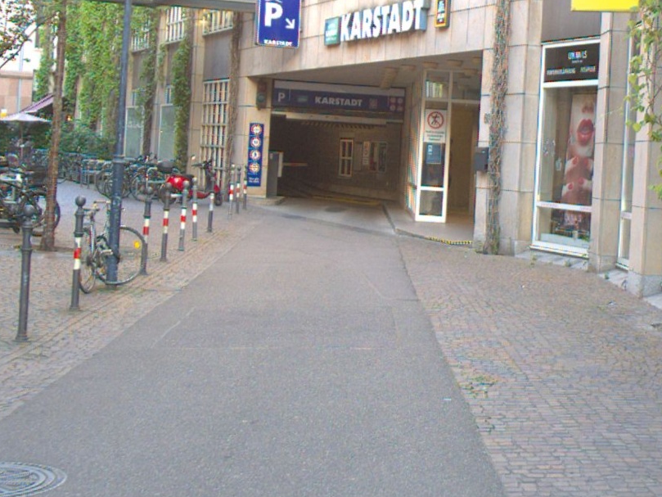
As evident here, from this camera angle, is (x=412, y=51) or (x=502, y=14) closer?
(x=502, y=14)

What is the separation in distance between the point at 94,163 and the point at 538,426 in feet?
122

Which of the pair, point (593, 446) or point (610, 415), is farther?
point (610, 415)

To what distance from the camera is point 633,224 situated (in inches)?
714

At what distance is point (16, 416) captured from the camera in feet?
26.3

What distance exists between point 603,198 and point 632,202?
410 mm

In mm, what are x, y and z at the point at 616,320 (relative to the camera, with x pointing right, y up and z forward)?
(2771, -674, 12761)

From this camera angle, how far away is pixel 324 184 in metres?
44.2

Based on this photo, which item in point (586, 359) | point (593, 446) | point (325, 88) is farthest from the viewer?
point (325, 88)

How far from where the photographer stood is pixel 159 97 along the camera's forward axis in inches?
1767

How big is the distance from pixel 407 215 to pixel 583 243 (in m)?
10.0

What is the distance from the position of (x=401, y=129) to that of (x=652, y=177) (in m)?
23.1

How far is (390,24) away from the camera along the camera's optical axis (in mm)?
25739

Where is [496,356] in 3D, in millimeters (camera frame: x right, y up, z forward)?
(1285, -801, 10274)

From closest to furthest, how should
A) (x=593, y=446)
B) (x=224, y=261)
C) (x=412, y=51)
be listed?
(x=593, y=446) < (x=224, y=261) < (x=412, y=51)

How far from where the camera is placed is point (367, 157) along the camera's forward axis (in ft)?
133

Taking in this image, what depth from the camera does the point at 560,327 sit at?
12.0m

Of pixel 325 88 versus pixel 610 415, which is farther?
pixel 325 88

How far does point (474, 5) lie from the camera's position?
22681 millimetres

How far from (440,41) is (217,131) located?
16.0 metres

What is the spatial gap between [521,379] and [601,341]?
2243 millimetres

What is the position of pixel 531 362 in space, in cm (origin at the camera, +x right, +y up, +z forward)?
(151, -81, 995)

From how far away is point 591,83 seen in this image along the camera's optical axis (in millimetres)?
19543
